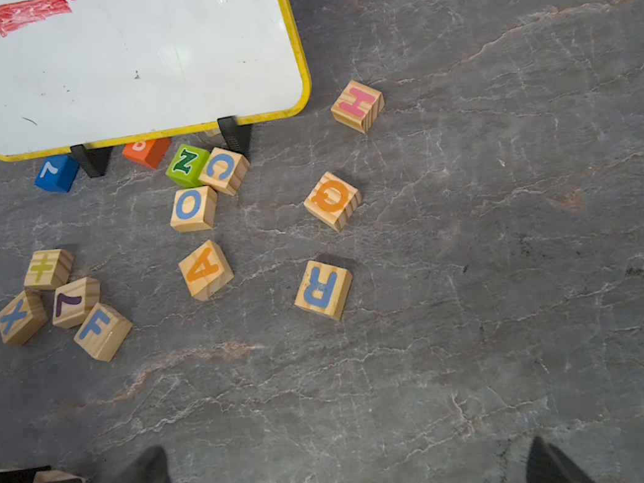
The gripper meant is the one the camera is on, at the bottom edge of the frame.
Input: find the forward offset of the block at 206,269 from the fingertips along the gripper's axis
[millimeters] No need to be exact. Spell it out.
Output: one hundred ninety-six millimetres
Input: The gripper must shift which way to line up with the block at 206,269, left or right?
Output: left
